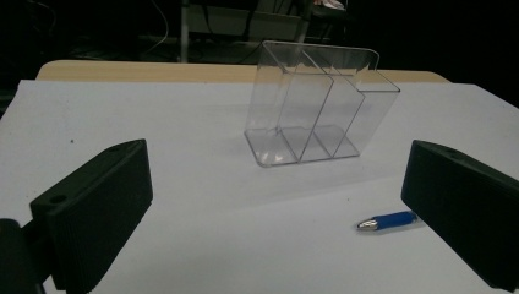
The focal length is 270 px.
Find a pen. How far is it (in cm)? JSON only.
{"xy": [400, 218], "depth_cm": 23.1}
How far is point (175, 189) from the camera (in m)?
0.223
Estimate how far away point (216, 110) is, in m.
0.317
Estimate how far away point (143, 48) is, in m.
1.698
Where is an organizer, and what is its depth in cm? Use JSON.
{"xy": [323, 98], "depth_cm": 22.1}
